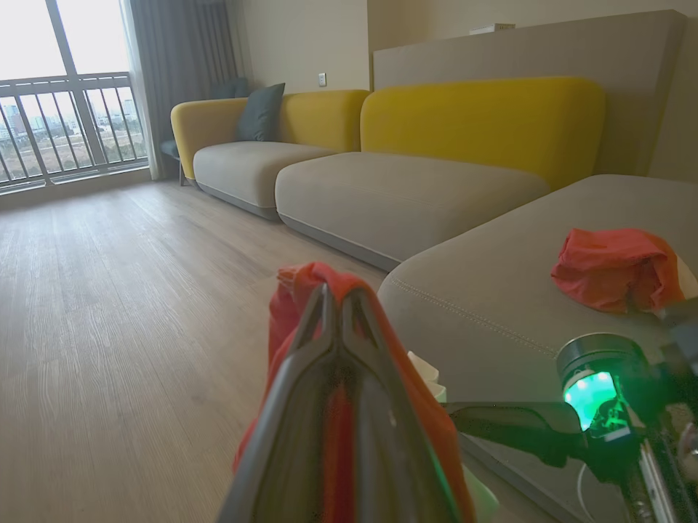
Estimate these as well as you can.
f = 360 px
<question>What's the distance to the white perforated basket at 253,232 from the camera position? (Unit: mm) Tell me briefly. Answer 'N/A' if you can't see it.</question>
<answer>N/A</answer>
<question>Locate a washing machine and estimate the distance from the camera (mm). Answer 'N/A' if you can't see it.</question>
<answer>N/A</answer>
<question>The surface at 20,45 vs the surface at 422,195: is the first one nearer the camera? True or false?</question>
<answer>False</answer>
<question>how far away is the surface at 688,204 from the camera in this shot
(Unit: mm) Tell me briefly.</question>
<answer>Along the camera's viewing axis, the surface at 688,204 is 829 mm out.</answer>
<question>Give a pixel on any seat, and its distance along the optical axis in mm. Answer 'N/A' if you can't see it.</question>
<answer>518,290, 566 mm</answer>
